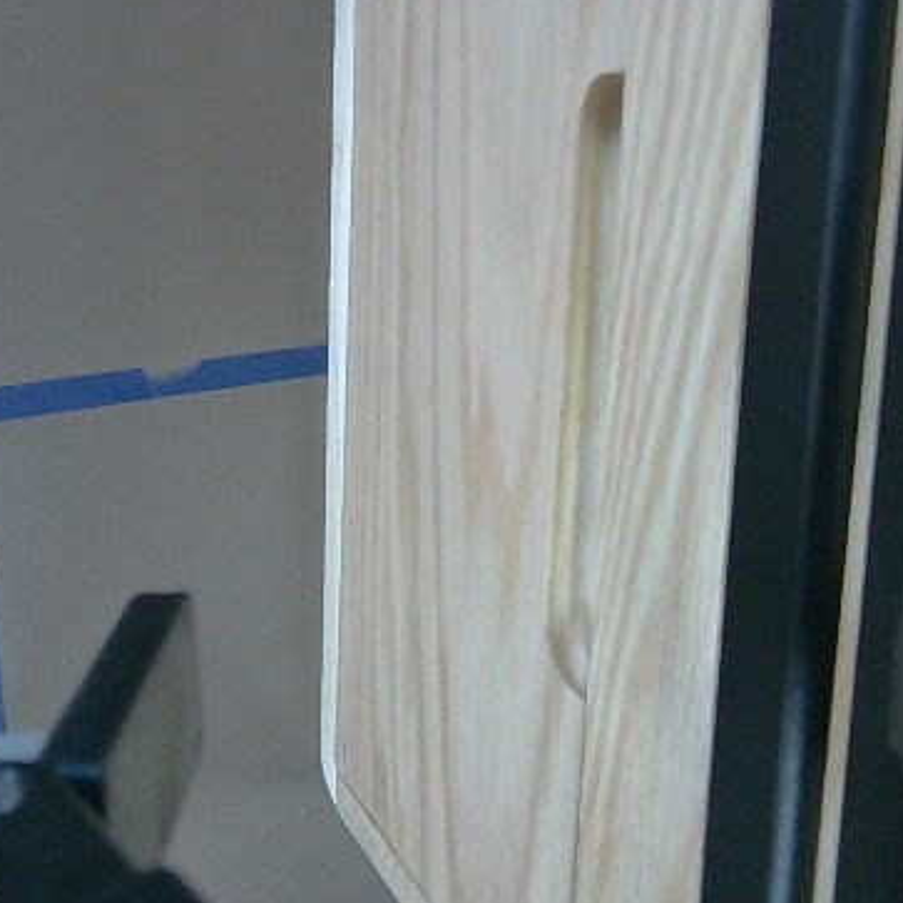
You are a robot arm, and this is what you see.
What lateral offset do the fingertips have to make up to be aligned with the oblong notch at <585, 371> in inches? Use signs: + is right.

+0.5

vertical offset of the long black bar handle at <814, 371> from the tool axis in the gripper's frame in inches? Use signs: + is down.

-1.6

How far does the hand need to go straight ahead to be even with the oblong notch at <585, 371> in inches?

3.1

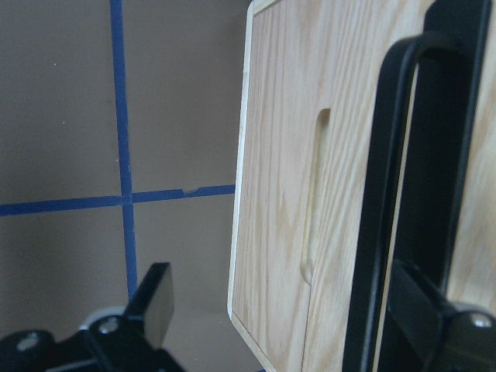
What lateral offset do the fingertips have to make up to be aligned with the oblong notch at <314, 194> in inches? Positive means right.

+1.1

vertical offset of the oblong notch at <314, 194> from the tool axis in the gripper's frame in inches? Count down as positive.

-0.5

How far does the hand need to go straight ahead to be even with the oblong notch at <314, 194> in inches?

3.9

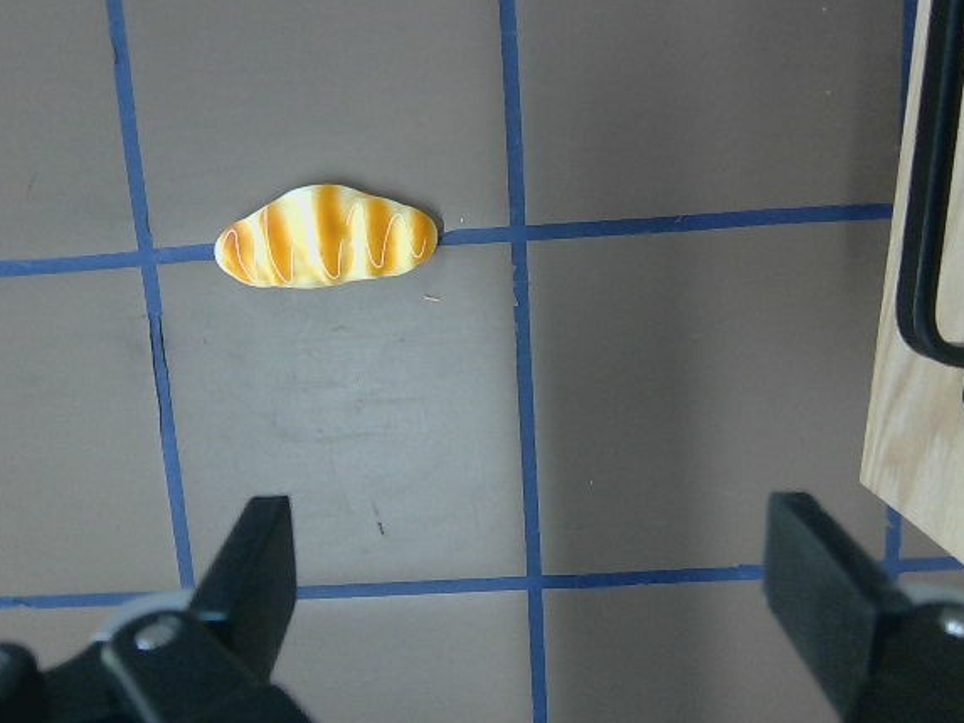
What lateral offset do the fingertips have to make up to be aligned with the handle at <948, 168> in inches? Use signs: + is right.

+5.4

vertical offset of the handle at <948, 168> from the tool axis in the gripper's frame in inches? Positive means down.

-2.6

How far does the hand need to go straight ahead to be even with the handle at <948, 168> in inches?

4.3

